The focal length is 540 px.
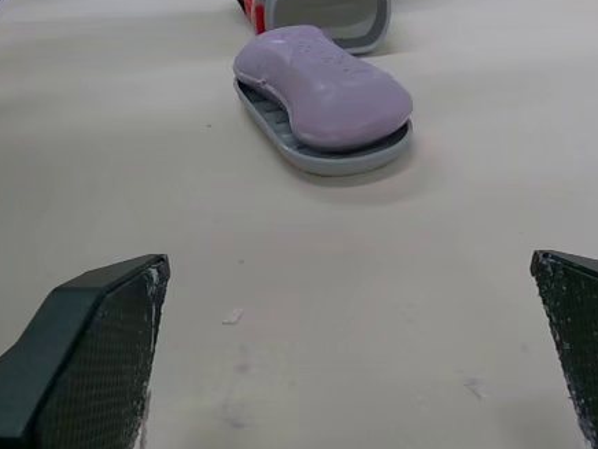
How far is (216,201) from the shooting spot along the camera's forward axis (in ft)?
0.65

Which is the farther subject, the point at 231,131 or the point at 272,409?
the point at 231,131

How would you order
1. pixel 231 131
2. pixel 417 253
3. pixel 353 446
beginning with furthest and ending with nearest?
1. pixel 231 131
2. pixel 417 253
3. pixel 353 446

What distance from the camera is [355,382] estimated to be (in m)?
0.14

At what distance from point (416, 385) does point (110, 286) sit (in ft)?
0.29

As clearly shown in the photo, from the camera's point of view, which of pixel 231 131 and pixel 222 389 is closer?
pixel 222 389

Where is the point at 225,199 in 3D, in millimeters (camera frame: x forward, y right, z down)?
(200, -27, -9)

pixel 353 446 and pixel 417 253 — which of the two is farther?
pixel 417 253

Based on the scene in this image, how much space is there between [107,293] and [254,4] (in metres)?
0.24

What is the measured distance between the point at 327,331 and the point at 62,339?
0.09 m

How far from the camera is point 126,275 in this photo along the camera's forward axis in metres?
0.08

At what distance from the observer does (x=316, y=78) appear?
20.6 centimetres

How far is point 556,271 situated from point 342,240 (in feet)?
0.30

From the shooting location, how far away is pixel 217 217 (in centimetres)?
19.2

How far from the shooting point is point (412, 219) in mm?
186

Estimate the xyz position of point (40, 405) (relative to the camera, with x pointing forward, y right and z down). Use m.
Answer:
(0.057, -0.028, 0.020)

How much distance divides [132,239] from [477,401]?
12.1 centimetres

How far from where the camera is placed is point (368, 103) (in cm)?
19.8

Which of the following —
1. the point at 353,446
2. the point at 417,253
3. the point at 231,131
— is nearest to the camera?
the point at 353,446

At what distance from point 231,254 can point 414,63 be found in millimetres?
159

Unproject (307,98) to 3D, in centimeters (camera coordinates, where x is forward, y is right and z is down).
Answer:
(20.3, 0.3, -4.8)

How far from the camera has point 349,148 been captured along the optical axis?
200 millimetres

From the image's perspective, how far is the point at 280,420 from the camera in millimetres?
131
